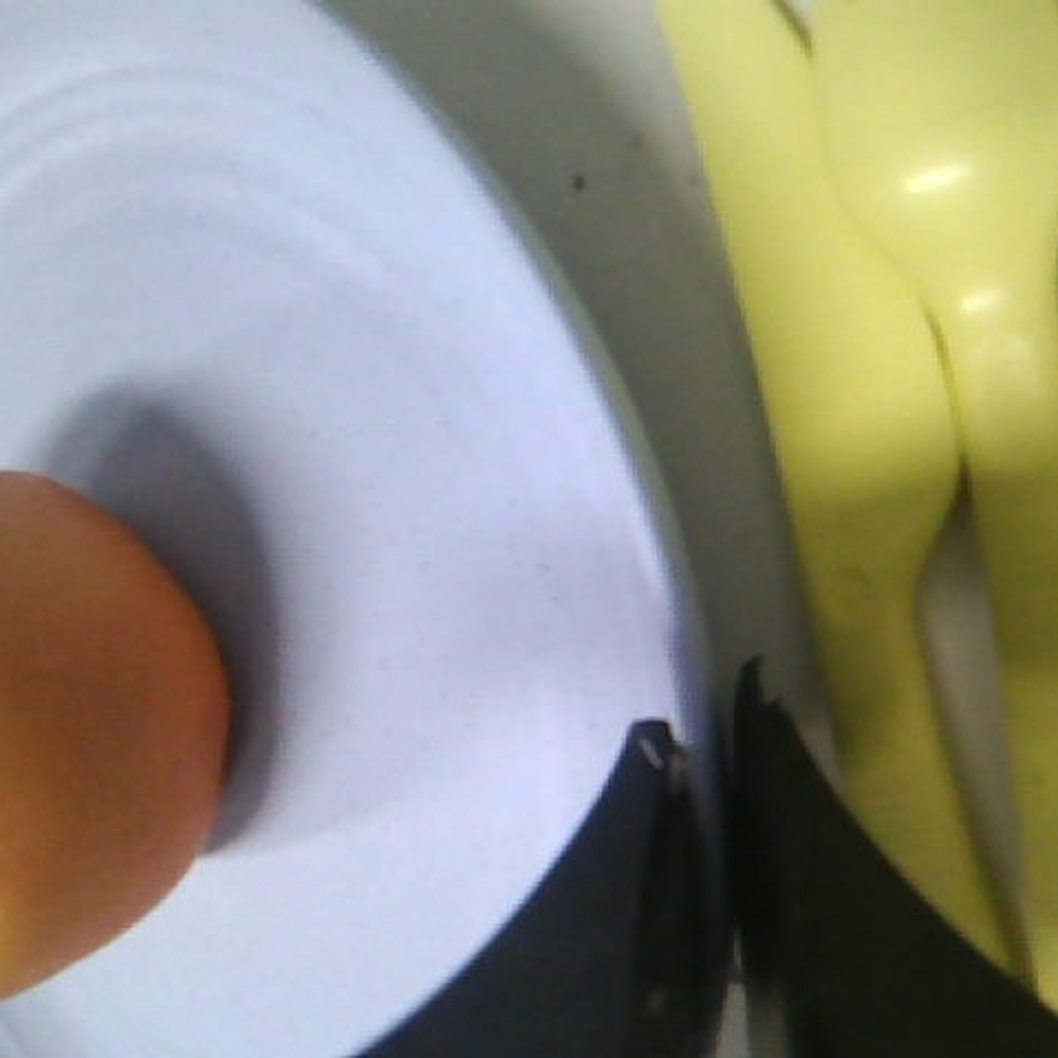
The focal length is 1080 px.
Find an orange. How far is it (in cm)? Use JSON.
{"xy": [109, 671], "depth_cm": 14.5}
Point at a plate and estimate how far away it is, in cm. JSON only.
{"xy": [285, 336], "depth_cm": 15.8}
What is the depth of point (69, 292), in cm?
17.7
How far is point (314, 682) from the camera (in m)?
0.164
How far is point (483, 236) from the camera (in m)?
0.137
